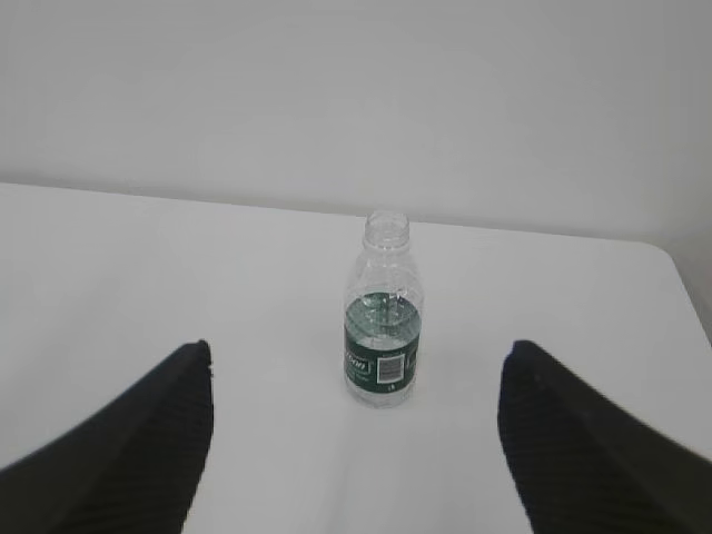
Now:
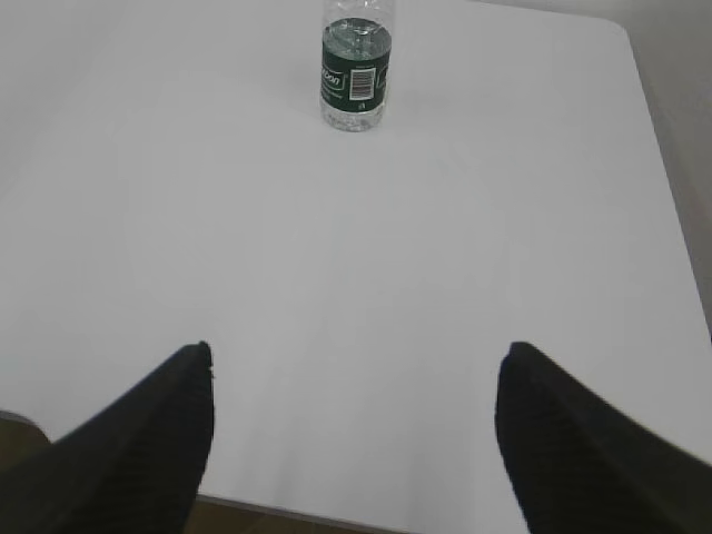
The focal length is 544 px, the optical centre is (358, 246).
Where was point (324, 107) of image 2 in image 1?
[348, 382]
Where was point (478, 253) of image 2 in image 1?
out of view
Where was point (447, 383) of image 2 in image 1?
out of view
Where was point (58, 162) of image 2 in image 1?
hidden
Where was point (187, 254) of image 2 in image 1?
out of view
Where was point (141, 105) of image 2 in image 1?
hidden
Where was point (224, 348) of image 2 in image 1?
out of view
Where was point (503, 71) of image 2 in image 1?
[544, 316]
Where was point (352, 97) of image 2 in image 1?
[379, 380]
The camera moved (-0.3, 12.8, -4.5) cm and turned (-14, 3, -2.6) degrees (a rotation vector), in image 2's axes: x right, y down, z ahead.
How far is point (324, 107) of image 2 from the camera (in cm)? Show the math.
Match in image 1: (348, 382)
Lens distortion: small
With the camera's turn undone = (348, 382) rotated by (14, -3, 2.6) degrees = (317, 245)
Disparity in y = 245 - 107 = 138 px
Pixels from centre = 245 - 246 = -1 px
Depth = (focal length × move down - pixels from centre × move ahead) / disparity = (544 × 12.8 - (-1) × (-4.5)) / 138 = (6963.2 - 4.5) / 138 = 6958.7 / 138 = 50.4 cm
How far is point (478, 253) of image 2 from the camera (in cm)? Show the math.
Match in image 1: out of view, so can't triangulate
Depth by eye ≈ 42.5 cm
